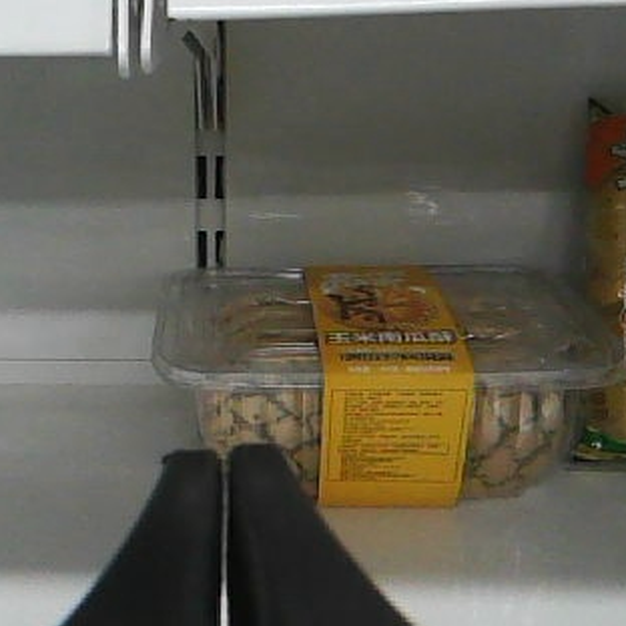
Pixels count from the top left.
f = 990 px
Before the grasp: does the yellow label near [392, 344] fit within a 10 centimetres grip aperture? yes
